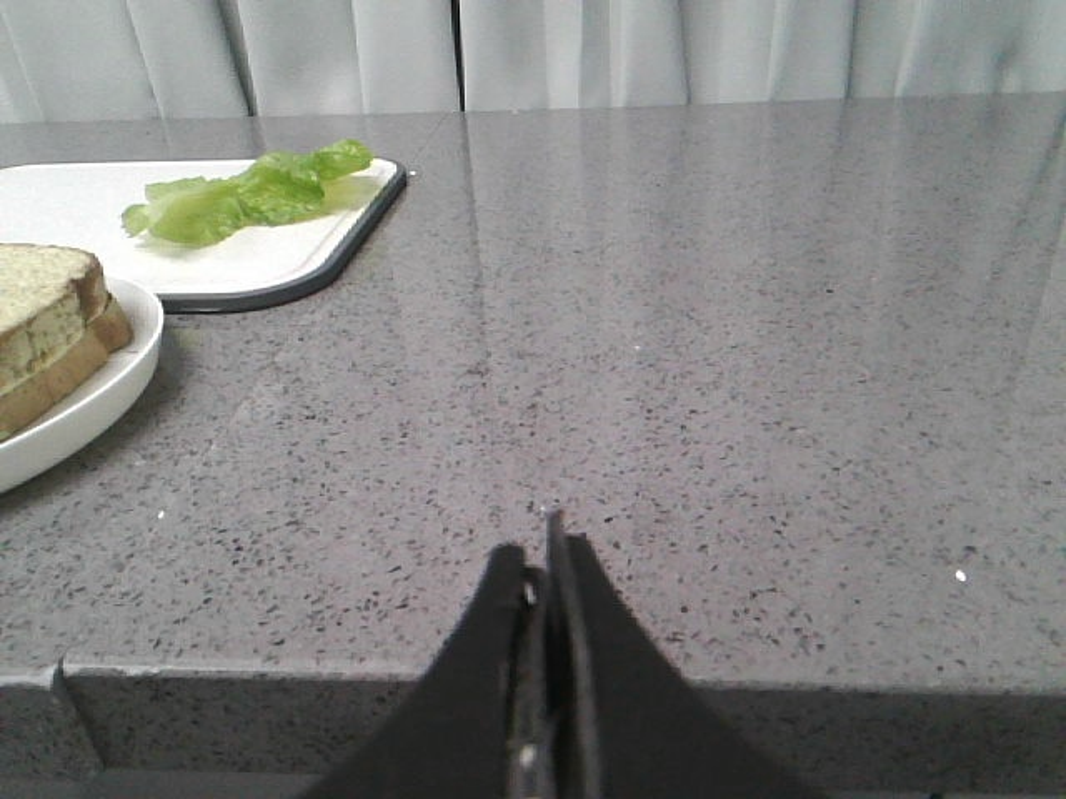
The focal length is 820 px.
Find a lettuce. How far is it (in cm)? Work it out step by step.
Pixel: (278, 190)
Edges: (125, 228), (370, 164)
Span in the image = sqrt((370 - 125)**2 + (228 - 164)**2) = 253 px
Physical span ~ 14.1 cm
Depth = focal length * physical span / span in the image = 820 * 14.1 / 253 = 45.7 cm
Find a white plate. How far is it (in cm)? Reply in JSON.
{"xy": [109, 392], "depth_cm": 27.3}
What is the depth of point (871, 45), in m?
0.689
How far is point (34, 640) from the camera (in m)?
0.207
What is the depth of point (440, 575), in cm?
22.0
